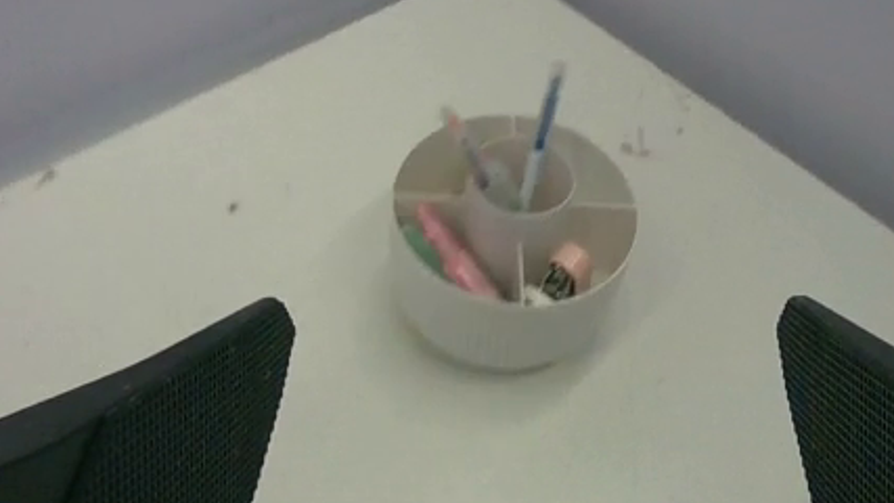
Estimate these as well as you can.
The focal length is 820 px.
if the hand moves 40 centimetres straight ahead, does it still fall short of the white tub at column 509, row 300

no

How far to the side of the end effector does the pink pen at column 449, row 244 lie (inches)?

2 inches left

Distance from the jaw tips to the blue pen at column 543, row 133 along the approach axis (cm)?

28 centimetres

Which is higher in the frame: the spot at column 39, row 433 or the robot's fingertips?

the robot's fingertips

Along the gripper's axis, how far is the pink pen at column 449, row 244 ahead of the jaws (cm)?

22 centimetres

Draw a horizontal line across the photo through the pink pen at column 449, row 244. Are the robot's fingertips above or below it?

below

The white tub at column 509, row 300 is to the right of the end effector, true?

no

